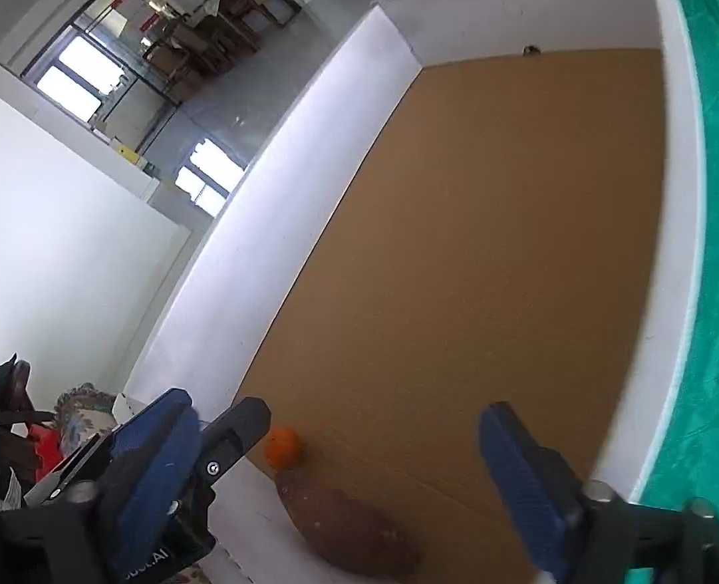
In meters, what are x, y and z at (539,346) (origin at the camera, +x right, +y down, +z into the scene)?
(0.092, 0.028, 0.195)

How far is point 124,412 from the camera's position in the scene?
0.259 meters

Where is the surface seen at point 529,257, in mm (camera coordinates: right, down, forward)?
(99, -20, 223)

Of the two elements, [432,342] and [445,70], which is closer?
[432,342]

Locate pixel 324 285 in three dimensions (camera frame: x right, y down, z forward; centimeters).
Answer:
(-2.7, -0.5, 31.5)

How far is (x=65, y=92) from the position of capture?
3.589 meters

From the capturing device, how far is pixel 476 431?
7.62 inches

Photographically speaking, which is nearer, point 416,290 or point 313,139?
point 416,290

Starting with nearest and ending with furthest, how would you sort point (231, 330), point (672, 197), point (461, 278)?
point (672, 197) → point (461, 278) → point (231, 330)

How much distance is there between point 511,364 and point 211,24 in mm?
4418

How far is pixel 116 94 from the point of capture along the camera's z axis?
3.969m

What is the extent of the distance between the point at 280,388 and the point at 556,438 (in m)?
0.195

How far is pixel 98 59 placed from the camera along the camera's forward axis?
3693 mm

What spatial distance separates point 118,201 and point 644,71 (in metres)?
2.049

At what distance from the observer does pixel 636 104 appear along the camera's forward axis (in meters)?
0.215

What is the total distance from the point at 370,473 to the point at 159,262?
6.719ft

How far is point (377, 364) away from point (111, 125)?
5261 millimetres

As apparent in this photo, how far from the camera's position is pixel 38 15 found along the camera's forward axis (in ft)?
9.379

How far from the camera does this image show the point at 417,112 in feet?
1.169

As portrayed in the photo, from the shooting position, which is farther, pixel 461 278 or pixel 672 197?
pixel 461 278

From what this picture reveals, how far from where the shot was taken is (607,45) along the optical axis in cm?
24.7

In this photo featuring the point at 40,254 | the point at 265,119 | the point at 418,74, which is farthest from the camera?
the point at 265,119

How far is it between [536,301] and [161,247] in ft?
6.834
